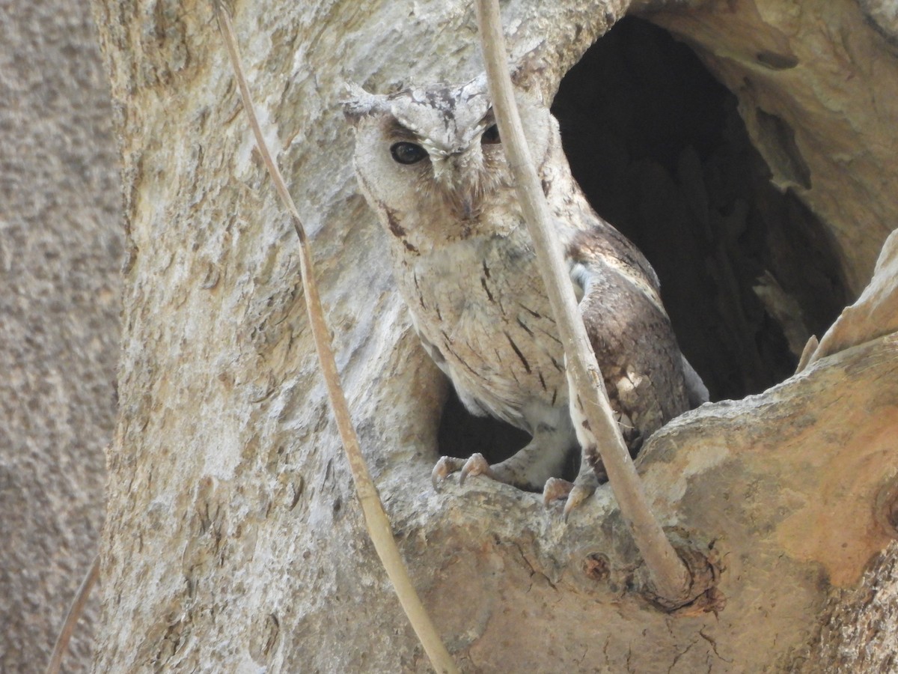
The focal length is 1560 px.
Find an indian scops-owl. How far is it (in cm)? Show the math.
Pixel: (503, 280)
Edges: (395, 93), (632, 449)
Span in pixels = √((632 - 395)² + (449 - 93)²) = 428 px
Physical span ≈ 19.0 cm
Distance = focal length · physical span / span in pixels = 1560 · 19.0 / 428 = 69.3 cm
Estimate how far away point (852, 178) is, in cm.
83.7
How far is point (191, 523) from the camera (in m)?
0.738
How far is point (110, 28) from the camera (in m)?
0.849
